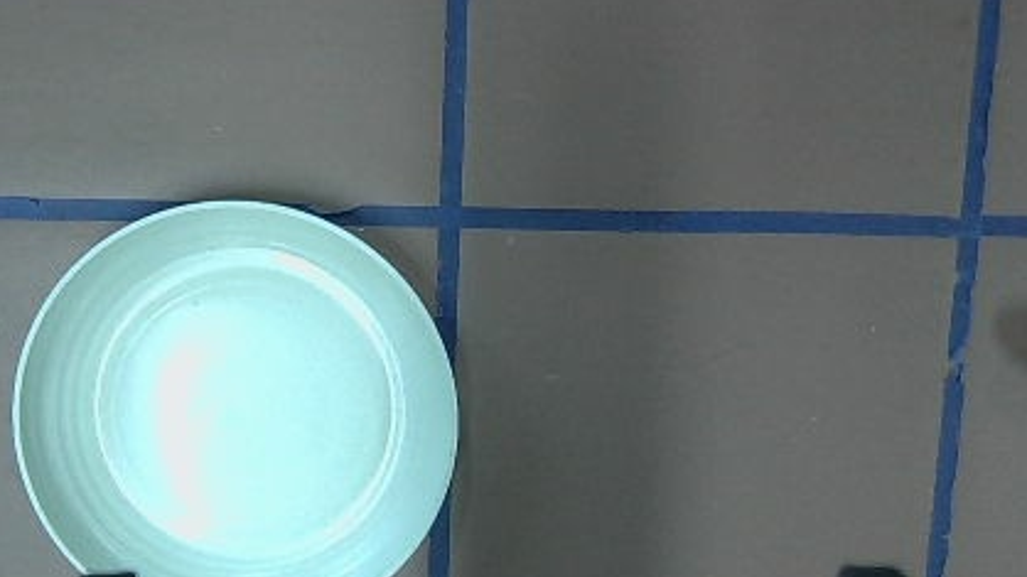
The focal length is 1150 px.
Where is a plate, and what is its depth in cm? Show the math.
Pixel: (239, 411)
Edges: (13, 418), (455, 418)
Apparent span = 455 − 13 = 442 px
Physical span ≈ 19.6 cm
Distance from the camera = focal length × physical span ÷ apparent span = 1150 × 19.6 ÷ 442 = 51.0 cm
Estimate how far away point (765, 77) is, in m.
0.515
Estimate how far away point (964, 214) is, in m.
0.525
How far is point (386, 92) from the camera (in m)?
0.514
